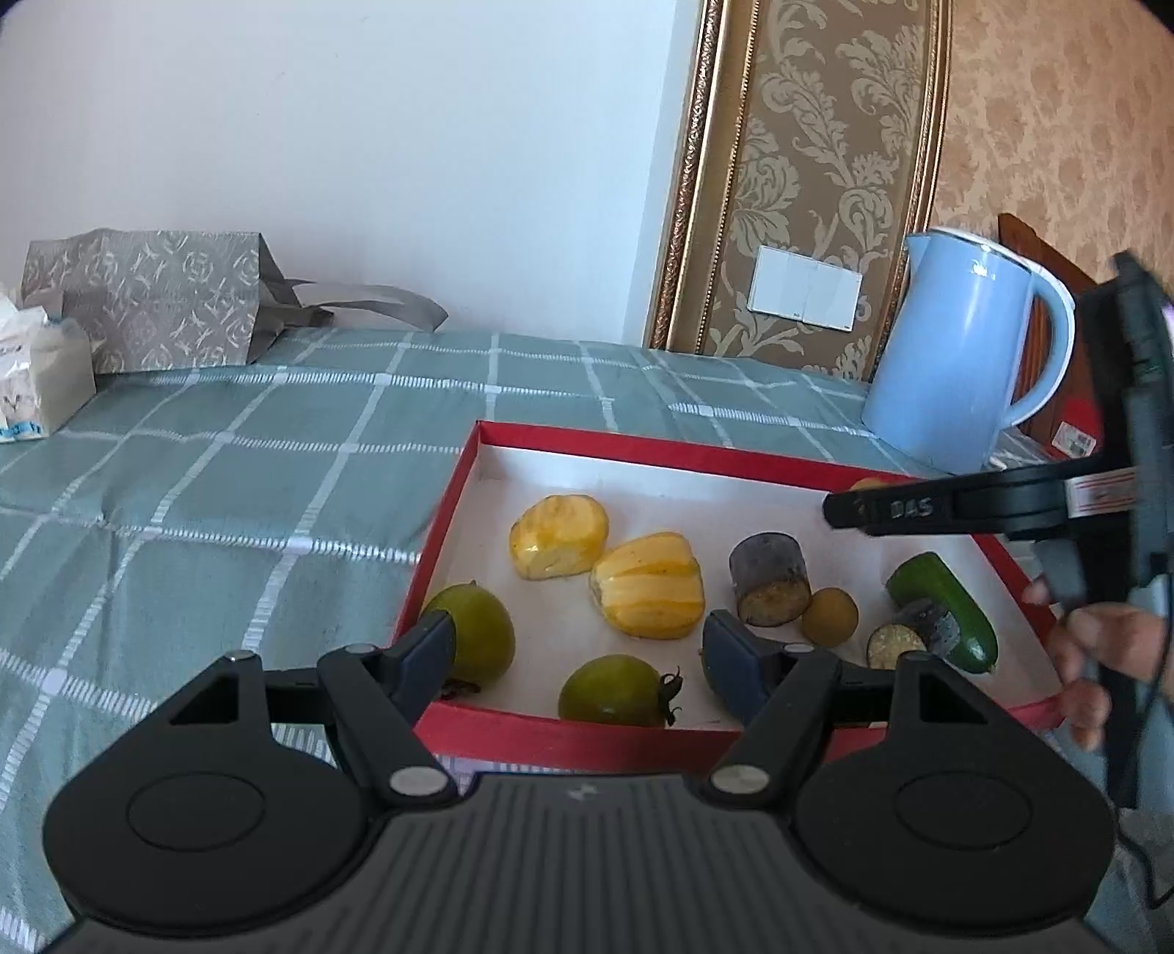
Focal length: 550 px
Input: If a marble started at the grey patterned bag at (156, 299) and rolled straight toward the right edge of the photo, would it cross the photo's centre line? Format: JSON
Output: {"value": "yes"}
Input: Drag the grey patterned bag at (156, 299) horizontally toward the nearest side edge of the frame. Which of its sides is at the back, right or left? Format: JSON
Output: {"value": "right"}
